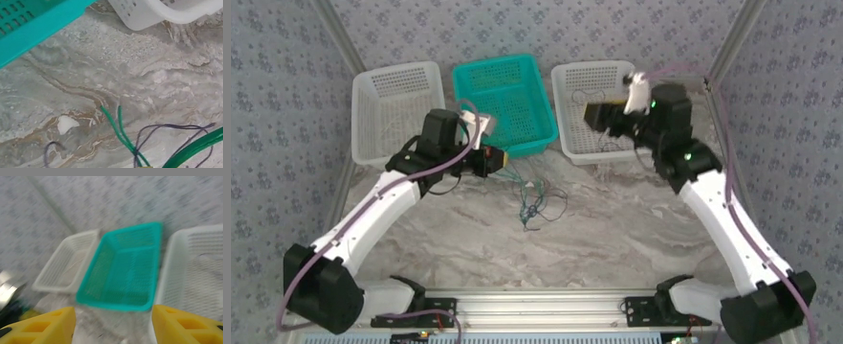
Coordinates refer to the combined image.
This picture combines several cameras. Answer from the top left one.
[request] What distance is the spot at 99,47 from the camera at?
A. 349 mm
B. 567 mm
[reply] A. 349 mm
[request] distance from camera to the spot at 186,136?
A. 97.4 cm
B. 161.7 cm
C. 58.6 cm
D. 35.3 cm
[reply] D. 35.3 cm
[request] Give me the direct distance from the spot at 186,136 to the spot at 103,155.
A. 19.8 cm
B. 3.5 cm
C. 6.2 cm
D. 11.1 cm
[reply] D. 11.1 cm
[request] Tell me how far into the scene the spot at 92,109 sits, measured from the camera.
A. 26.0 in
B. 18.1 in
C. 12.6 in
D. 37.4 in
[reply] C. 12.6 in
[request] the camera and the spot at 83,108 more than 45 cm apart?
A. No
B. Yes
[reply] A. No
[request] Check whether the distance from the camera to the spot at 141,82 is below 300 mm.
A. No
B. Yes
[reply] A. No
